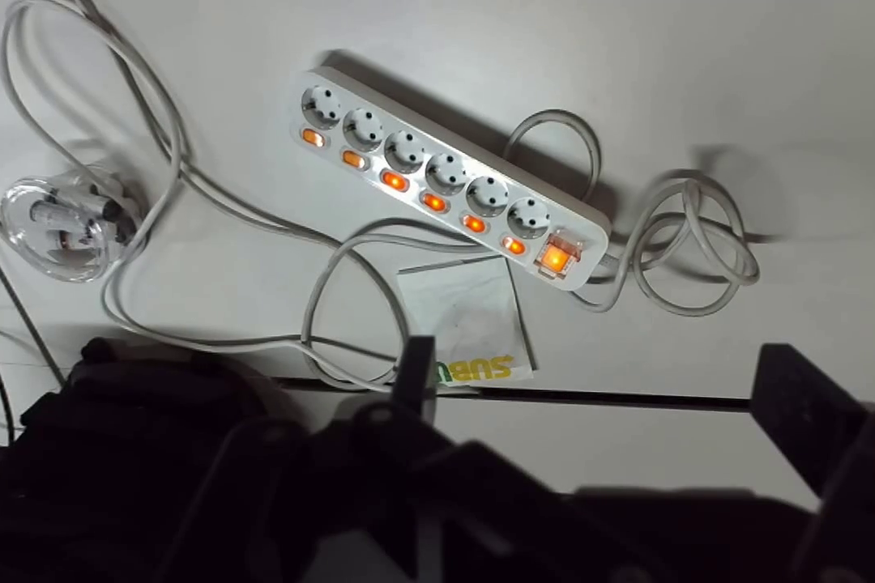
Operator: Quick check: width of the long white power strip @ (370, 136) in centimetres?
Robot: 7.8 cm
Operator: From the image, estimate how long the long white power strip @ (370, 136) really is. Use centimetres.
Robot: 31.4 cm
